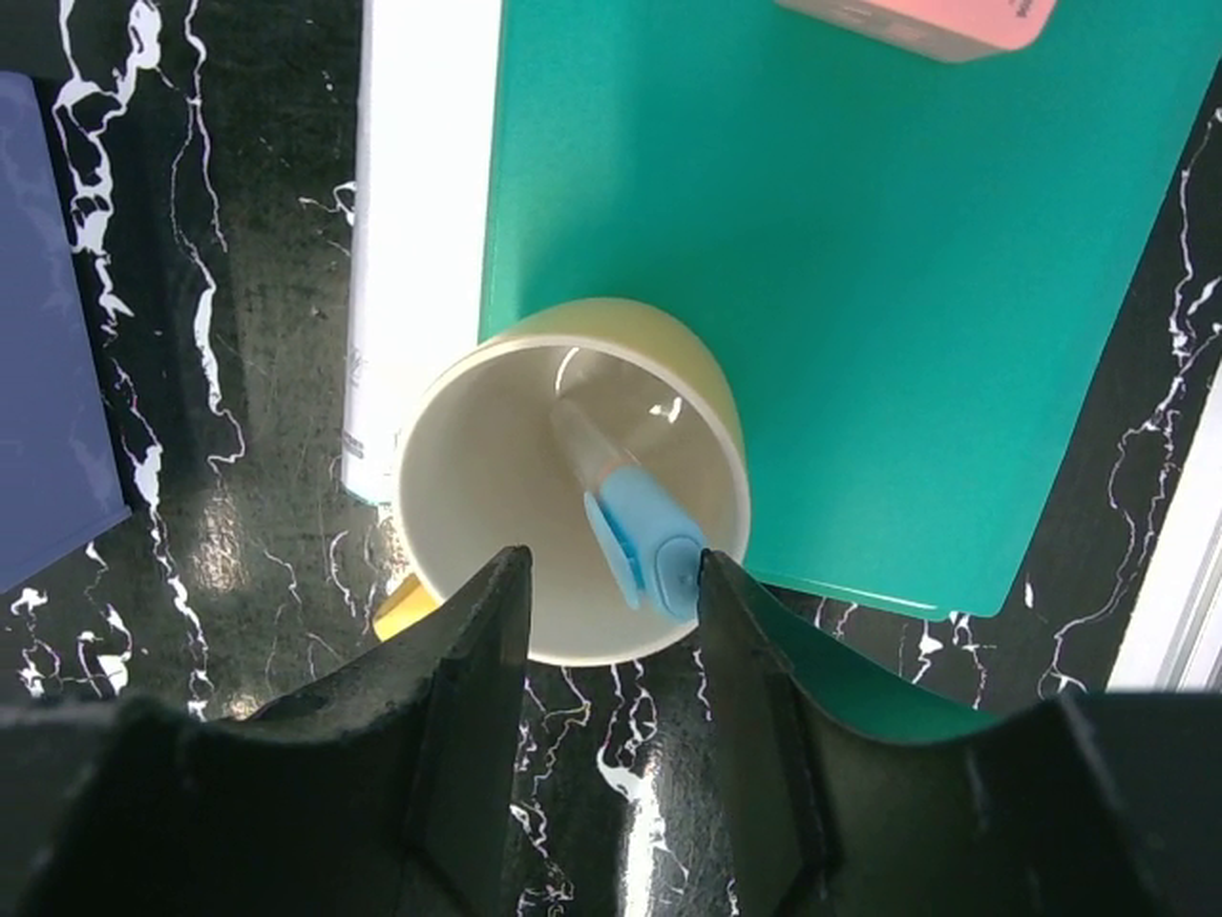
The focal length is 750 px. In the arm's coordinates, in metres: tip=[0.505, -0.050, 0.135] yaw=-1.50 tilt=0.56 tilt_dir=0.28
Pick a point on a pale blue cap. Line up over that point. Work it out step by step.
Pale blue cap: at (646, 545)
Going straight down, the gripper lands at: (611, 556)
Offset right in the picture ≈ 0.007 m
Offset up in the picture ≈ 0.005 m
Picture right, in the arm's axes = (cos(yaw), sin(yaw)) = (cos(-1.50), sin(-1.50)) = (0.071, -0.997)
Picture up, in the arm's axes = (-sin(yaw), cos(yaw)) = (0.997, 0.071)
Move = offset right · picture right + offset up · picture up = 0.007 · (0.071, -0.997) + 0.005 · (0.997, 0.071) = (0.005, -0.007) m
Goal = tip + move = (0.505, -0.050) + (0.005, -0.007) = (0.510, -0.057) m
Length of the move = √(0.005² + (-0.007)²) = 0.009 m
Lined up before moving (within 0.02 m)? 0.009 < 0.02, so yes
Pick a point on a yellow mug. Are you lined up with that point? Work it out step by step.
Yellow mug: at (478, 497)
Going straight down, the gripper lands at: (611, 556)
Offset right in the picture ≈ -0.043 m
Offset up in the picture ≈ -0.006 m, after correcting for the viewing angle (in raw pixels, the point is above the landing spot)
Picture right, in the arm's axes = (cos(yaw), sin(yaw)) = (cos(-1.50), sin(-1.50)) = (0.071, -0.997)
Picture up, in the arm's axes = (-sin(yaw), cos(yaw)) = (0.997, 0.071)
Move = offset right · picture right + offset up · picture up = -0.043 · (0.071, -0.997) + (-0.006) · (0.997, 0.071) = (-0.009, 0.042) m
Goal = tip + move = (0.505, -0.050) + (-0.009, 0.042) = (0.496, -0.008) m
Length of the move = √((-0.009)² + 0.042²) = 0.043 m
Lined up (within 0.02 m)? 0.043 ≥ 0.02, so no
